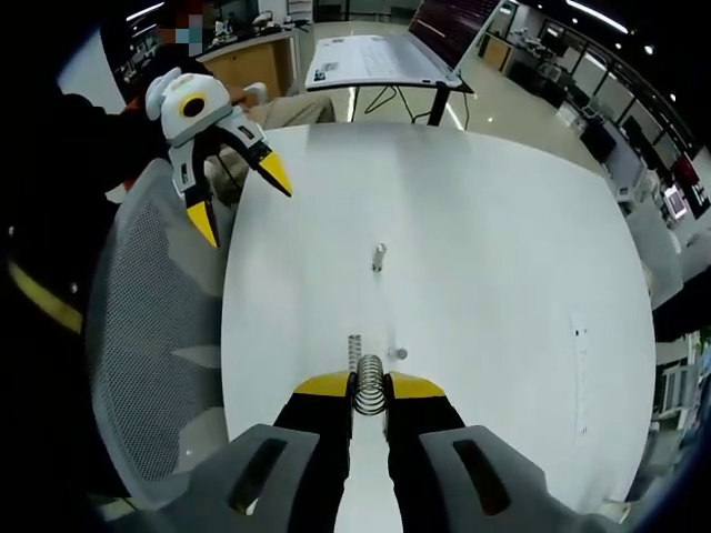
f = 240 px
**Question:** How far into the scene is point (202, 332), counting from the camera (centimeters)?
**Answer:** Maybe 27.4 cm.

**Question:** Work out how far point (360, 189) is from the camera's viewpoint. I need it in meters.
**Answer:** Somewhere near 0.364 m.

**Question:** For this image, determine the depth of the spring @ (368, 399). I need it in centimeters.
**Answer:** The spring @ (368, 399) sits about 10.6 cm away.

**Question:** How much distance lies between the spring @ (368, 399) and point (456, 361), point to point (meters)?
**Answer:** I get 0.212 m.

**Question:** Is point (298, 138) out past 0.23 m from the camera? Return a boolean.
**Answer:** True

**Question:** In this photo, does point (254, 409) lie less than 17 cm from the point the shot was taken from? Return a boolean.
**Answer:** False

